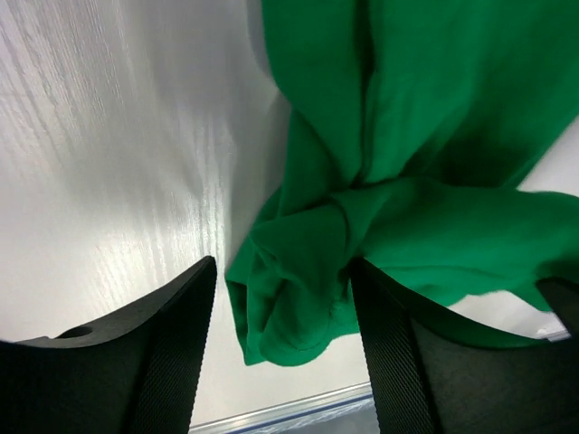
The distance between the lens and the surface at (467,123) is one hundred forty-seven millimetres.
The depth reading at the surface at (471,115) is one hundred forty-five millimetres.
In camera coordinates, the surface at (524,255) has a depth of one hundred forty-seven millimetres.
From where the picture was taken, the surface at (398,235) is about one hundred forty-one millimetres away.
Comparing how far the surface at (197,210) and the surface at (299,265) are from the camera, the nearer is the surface at (299,265).
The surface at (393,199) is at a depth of one hundred forty-three millimetres.
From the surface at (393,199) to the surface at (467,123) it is forty-five millimetres.
